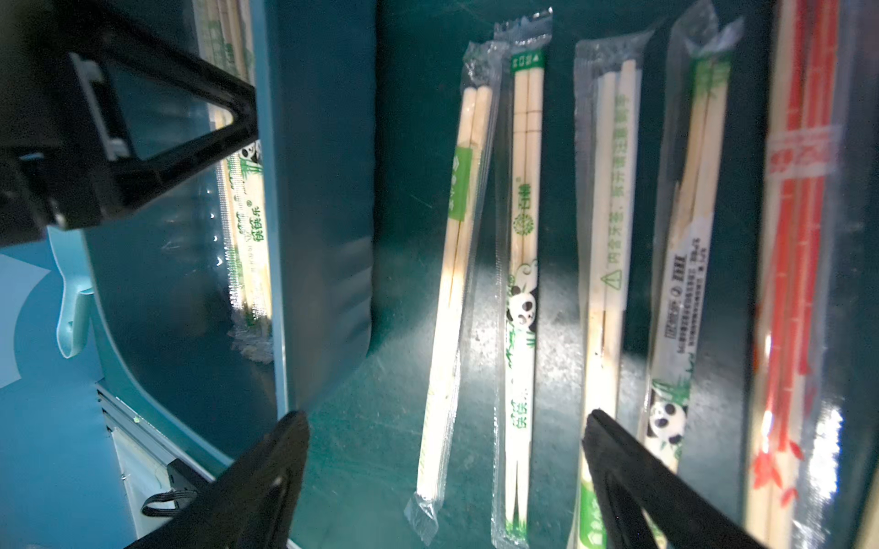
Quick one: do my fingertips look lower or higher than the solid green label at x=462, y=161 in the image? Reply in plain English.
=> The fingertips are lower in the image.
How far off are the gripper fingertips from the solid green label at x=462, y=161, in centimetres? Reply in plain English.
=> The gap from the gripper tips to the solid green label at x=462, y=161 is around 10 centimeters.
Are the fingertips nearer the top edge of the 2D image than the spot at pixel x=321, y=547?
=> Yes.
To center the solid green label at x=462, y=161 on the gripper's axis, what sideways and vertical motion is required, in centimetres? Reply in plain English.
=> Aligning the claw with the solid green label at x=462, y=161 in the gripper frame takes 1 centimeter right and 7 centimeters up.
